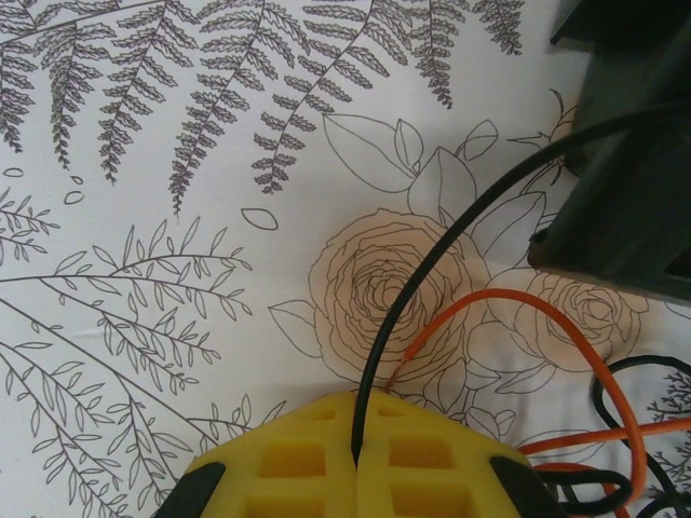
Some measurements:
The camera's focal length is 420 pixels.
point x=96, y=77 camera depth (millimetres): 101
point x=203, y=240 depth value (millimetres): 98
point x=41, y=372 camera depth (millimetres): 100
camera-to-point x=160, y=287 distance (millimetres): 99
point x=614, y=469 depth from viewpoint (millimetres): 91
range to point x=64, y=235 (millimetres): 101
point x=56, y=196 depth value (millimetres): 101
